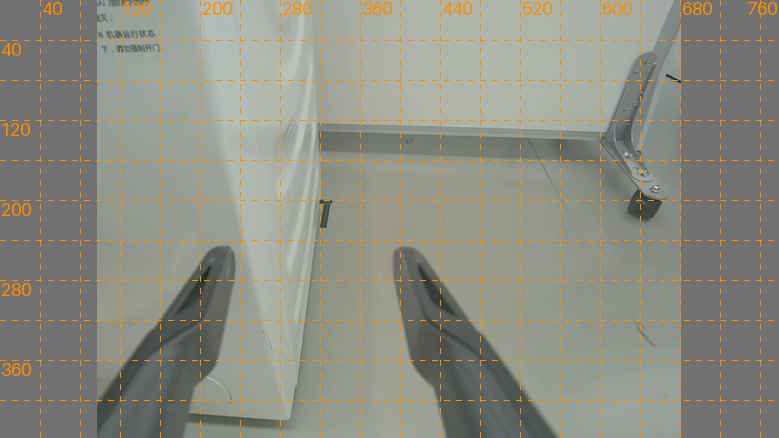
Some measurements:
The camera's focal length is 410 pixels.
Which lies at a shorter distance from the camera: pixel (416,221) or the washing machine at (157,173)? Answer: The washing machine at (157,173) is closer.
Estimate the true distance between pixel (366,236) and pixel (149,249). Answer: Roughly 474 mm.
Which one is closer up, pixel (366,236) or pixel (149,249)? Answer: Pixel (149,249) is closer to the camera.
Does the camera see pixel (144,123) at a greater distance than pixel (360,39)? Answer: no
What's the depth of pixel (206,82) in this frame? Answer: Around 189 mm.
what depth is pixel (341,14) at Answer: Close to 695 mm.
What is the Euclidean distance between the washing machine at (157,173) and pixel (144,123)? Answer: roughly 30 mm
